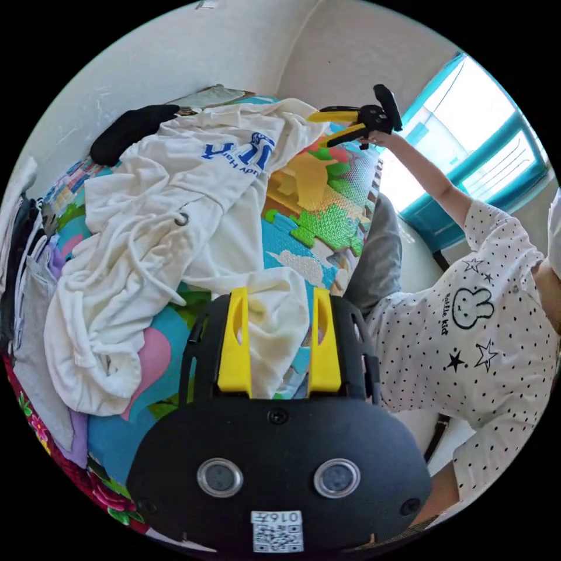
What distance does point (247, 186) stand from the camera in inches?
10.37

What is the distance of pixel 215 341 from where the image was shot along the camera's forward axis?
0.252 ft

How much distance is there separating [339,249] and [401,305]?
0.858 ft

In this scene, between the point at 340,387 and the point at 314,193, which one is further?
the point at 314,193

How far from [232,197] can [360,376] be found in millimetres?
294

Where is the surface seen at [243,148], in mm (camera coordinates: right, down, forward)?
(-90, -307, 290)

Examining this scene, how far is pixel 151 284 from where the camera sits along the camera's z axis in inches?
6.86

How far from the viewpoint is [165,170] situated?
0.767 feet

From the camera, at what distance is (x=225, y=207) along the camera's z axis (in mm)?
241

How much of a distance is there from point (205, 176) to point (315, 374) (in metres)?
0.347

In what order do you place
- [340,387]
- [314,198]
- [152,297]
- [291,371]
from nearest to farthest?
[340,387]
[152,297]
[291,371]
[314,198]

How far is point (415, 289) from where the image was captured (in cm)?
129.5

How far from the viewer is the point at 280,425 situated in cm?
4.2

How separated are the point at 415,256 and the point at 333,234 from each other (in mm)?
1756

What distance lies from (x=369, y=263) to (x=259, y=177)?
1.343 ft

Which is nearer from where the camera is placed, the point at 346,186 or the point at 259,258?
the point at 259,258

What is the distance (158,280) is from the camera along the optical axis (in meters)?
0.181

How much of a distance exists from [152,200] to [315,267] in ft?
1.032

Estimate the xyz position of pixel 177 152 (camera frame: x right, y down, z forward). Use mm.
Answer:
(-239, -299, 252)

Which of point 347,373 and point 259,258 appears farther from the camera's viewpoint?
point 259,258

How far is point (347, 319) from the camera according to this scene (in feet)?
0.293

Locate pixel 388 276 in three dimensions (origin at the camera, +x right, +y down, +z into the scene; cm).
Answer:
(34.0, -3.0, 46.7)

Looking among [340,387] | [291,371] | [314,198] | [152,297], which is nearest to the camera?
[340,387]
